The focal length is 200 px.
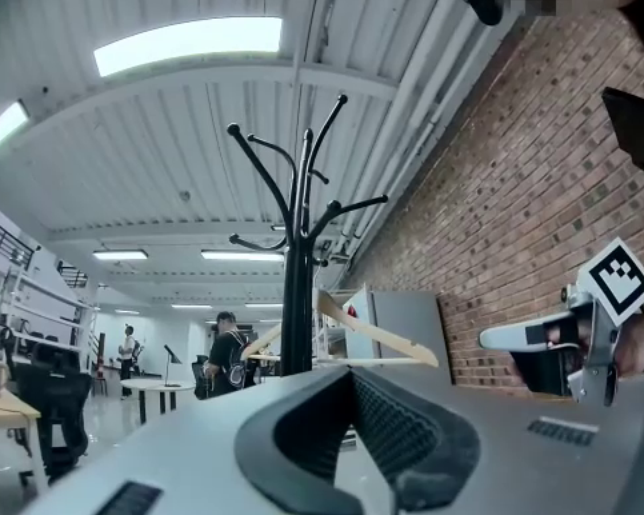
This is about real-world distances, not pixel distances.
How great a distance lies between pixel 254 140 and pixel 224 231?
8.204 ft

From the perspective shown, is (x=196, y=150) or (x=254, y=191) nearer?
(x=196, y=150)

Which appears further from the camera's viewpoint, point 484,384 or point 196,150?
point 196,150

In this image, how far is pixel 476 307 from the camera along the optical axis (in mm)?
951

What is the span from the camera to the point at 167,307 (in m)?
4.233

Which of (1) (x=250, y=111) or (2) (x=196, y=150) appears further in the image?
(2) (x=196, y=150)

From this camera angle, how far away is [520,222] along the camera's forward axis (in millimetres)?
706

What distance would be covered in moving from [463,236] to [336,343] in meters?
2.154

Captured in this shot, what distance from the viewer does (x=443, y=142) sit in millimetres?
1274

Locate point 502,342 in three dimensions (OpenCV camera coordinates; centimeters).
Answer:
(17.3, 8.1, 13.9)

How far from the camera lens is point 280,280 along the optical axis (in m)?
4.103

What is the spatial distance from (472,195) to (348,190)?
156.3 centimetres

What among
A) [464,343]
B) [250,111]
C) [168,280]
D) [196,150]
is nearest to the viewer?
[464,343]

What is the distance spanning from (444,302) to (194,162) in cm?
260.4

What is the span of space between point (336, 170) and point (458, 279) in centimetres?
164.2

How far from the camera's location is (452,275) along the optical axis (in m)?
1.172

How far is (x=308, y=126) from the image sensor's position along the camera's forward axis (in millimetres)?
1640

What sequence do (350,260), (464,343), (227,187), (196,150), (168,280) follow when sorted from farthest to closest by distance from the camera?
(168,280) → (350,260) → (227,187) → (196,150) → (464,343)

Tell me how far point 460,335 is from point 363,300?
0.685 m

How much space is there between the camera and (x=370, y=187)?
1928mm

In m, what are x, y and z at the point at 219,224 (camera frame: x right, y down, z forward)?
(-1.453, -0.470, 2.747)

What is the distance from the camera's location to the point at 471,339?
955mm

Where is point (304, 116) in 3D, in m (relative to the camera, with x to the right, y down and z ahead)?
(-0.172, -1.191, 1.545)
